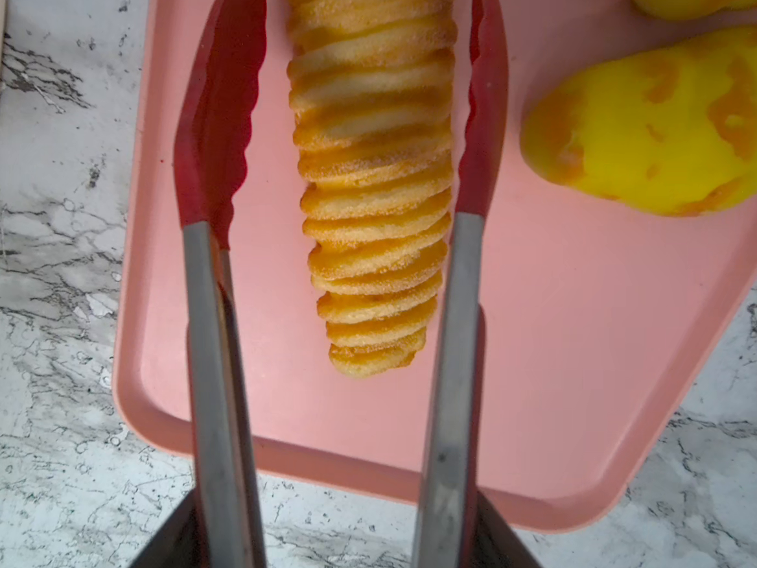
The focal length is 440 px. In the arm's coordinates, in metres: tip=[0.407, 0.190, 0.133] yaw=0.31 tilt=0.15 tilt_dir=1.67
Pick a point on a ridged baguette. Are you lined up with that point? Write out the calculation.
Ridged baguette: at (373, 161)
Going straight down, the gripper lands at: (326, 329)
Gap right in the picture ≈ 0.015 m
Gap up in the picture ≈ 0.063 m
Picture right, in the arm's axes = (cos(yaw), sin(yaw)) = (cos(0.31), sin(0.31)) = (0.952, 0.305)
Picture up, in the arm's axes = (-sin(yaw), cos(yaw)) = (-0.305, 0.952)
Move = gap right × picture right + gap up × picture up = 0.015 × (0.952, 0.305) + 0.063 × (-0.305, 0.952) = (-0.005, 0.065) m
Target = tip + move = (0.407, 0.190) + (-0.005, 0.065) = (0.402, 0.255) m
Distance to move = √((-0.005)² + 0.065²) = 0.065 m
Lined up (within 0.02 m)? 0.065 ≥ 0.02, so no
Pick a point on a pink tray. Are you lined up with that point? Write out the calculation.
Pink tray: at (574, 364)
Going straight down, the gripper lands at: (326, 329)
Gap right in the picture ≈ 0.124 m
Gap up in the picture ≈ -0.035 m
Picture right, in the arm's axes = (cos(yaw), sin(yaw)) = (cos(0.31), sin(0.31)) = (0.952, 0.305)
Picture up, in the arm's axes = (-sin(yaw), cos(yaw)) = (-0.305, 0.952)
Move = gap right × picture right + gap up × picture up = 0.124 × (0.952, 0.305) + (-0.035) × (-0.305, 0.952) = (0.129, 0.004) m
Target = tip + move = (0.407, 0.190) + (0.129, 0.004) = (0.536, 0.194) m
Distance to move = √(0.129² + 0.004²) = 0.129 m
Lined up (within 0.02 m)? 0.129 ≥ 0.02, so no
